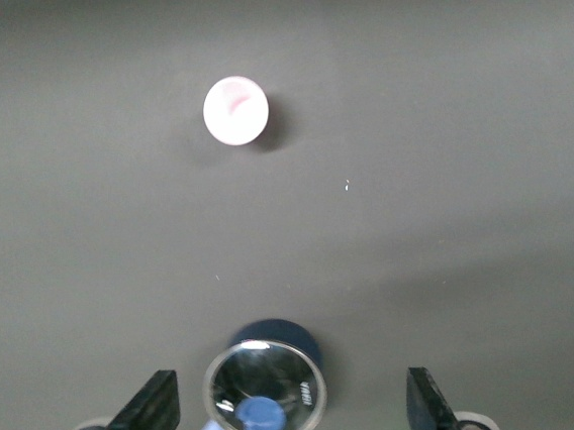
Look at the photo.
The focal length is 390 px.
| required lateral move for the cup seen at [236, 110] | Left. |
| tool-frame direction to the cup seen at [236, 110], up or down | Up. |
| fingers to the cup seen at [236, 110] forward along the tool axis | 33.8 cm. |
